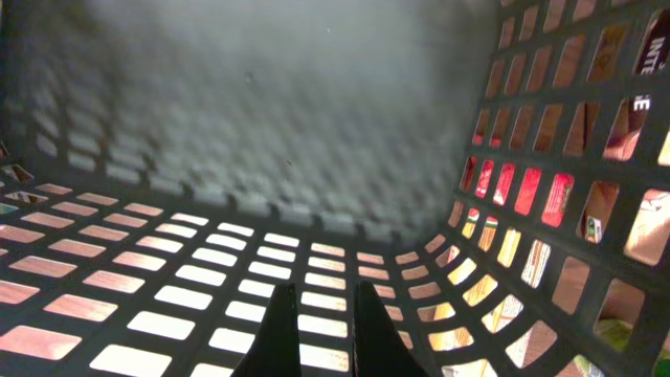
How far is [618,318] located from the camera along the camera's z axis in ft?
1.072

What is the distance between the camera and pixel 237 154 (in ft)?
0.909

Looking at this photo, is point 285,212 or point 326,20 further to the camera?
point 285,212

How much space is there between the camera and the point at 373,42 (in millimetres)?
260

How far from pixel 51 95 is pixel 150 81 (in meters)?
0.079

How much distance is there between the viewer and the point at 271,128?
0.896ft

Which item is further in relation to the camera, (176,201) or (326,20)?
(176,201)

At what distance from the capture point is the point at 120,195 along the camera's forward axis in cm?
28.0

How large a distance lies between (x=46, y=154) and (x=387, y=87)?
281 mm

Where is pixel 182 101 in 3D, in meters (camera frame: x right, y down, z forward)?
(-0.119, -0.068, 0.269)

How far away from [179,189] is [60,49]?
13.9 centimetres

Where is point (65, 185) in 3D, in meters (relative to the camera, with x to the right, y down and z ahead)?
(-0.219, -0.001, 0.277)

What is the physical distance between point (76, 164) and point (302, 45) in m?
0.207

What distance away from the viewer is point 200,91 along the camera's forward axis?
0.879 feet

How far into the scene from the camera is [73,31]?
0.259 m

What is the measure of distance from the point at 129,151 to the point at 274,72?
135 mm

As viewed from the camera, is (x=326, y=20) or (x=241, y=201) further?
(x=241, y=201)

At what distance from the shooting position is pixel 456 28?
25.6 centimetres

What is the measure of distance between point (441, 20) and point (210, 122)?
195 millimetres

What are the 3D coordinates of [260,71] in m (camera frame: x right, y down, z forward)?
(-0.056, -0.090, 0.265)

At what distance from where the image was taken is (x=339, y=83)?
26.6 centimetres
